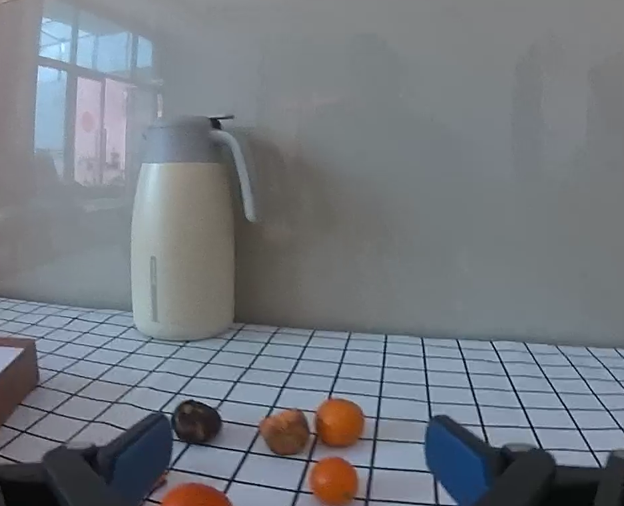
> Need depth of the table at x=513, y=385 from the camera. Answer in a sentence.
I'd say 48.5 cm.
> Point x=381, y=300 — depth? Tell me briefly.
Somewhere near 65.0 cm.
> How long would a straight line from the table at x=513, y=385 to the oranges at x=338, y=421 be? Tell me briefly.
approx 23.5 cm
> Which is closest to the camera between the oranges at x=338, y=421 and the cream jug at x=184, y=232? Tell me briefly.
Going with the oranges.
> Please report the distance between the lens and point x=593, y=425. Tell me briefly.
38.8 cm.
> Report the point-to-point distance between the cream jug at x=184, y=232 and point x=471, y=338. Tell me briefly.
About 39.4 cm, straight-line.
